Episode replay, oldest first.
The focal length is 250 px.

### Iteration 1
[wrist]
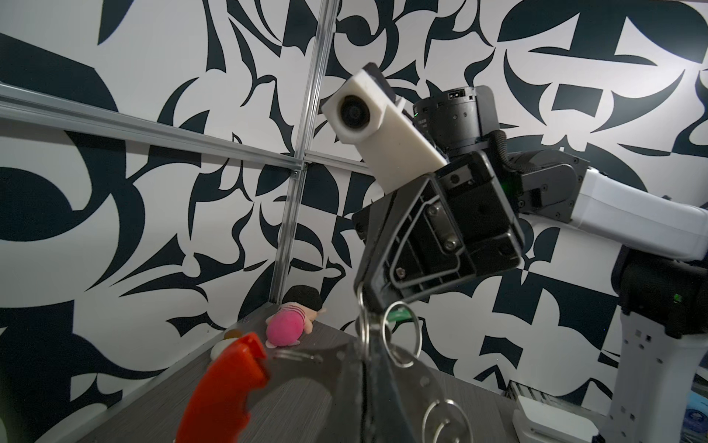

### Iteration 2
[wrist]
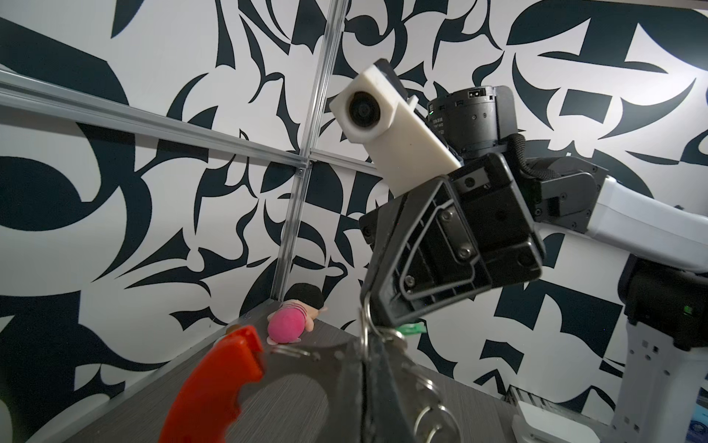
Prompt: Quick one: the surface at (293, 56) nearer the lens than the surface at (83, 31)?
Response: No

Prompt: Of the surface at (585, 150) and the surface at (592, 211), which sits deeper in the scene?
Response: It would be the surface at (585, 150).

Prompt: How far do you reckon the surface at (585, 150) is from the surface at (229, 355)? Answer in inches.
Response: Somewhere around 31.8 inches.

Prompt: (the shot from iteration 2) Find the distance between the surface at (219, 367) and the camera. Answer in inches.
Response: 3.9 inches, roughly.

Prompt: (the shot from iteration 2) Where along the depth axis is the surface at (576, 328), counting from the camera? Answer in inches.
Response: 24.7 inches.

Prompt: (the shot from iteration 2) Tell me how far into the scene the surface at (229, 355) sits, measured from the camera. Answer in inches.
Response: It's about 3.9 inches away.

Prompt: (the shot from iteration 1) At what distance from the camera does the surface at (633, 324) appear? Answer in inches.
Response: It's roughly 12.8 inches from the lens.

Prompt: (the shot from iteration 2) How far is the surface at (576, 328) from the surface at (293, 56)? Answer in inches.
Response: That's roughly 37.9 inches.

